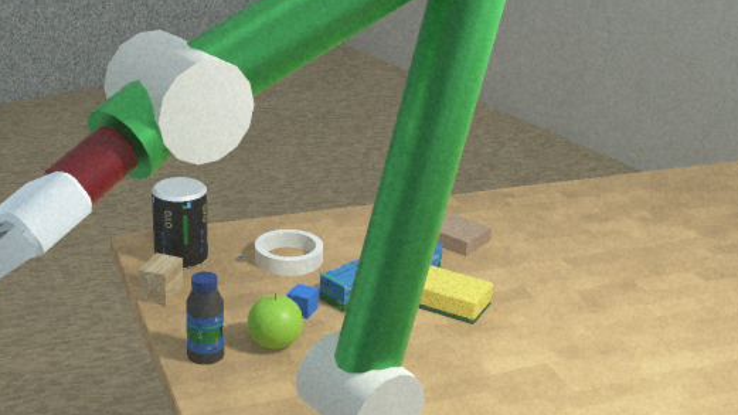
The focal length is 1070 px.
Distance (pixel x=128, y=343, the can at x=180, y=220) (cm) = 143
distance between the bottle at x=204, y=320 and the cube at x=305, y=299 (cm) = 16
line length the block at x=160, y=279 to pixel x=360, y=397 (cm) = 48
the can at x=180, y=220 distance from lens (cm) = 144
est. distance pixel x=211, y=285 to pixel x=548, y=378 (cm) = 42
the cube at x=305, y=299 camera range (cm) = 136
